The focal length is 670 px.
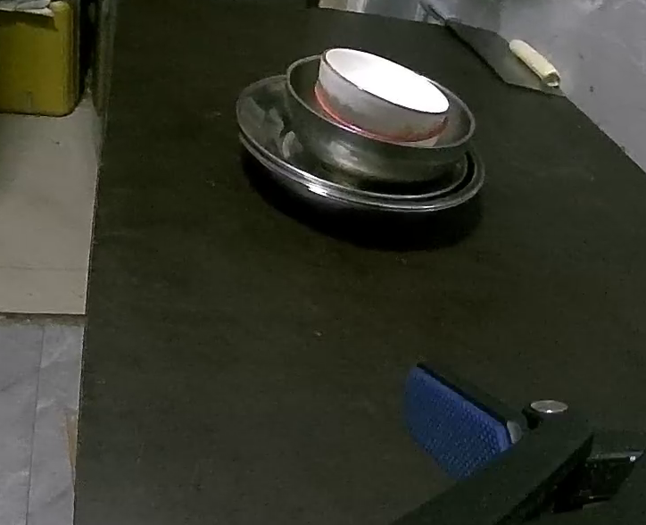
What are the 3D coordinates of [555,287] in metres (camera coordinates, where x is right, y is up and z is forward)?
(0.146, -0.017, 0.402)

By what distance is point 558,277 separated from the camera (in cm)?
41.2

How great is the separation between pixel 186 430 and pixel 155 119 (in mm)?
271

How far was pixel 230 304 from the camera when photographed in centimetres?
32.9

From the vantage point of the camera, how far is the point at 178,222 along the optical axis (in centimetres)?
37.3

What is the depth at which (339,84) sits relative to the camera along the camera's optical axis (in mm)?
390

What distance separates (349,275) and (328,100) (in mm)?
111

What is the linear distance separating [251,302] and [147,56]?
0.317m

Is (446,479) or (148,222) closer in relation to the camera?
(446,479)

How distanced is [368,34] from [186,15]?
0.662ft

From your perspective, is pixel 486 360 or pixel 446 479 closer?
pixel 446 479

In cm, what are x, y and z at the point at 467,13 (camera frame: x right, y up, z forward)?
(21.3, 34.0, 88.5)

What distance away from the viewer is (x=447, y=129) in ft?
1.390

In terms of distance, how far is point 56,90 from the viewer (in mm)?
1771

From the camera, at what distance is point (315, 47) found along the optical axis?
0.646m

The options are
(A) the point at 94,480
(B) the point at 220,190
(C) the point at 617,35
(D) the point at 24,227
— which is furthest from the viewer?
(D) the point at 24,227

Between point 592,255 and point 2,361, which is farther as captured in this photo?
point 2,361

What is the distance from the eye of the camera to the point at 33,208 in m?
1.501

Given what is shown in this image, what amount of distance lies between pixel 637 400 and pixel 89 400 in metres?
0.278

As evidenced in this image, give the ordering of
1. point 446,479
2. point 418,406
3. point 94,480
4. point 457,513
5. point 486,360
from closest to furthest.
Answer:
point 457,513
point 418,406
point 94,480
point 446,479
point 486,360

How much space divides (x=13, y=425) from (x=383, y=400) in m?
0.955

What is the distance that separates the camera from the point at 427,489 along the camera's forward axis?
0.875 ft

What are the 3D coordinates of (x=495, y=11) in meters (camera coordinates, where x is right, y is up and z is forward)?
(0.238, 0.320, 0.822)
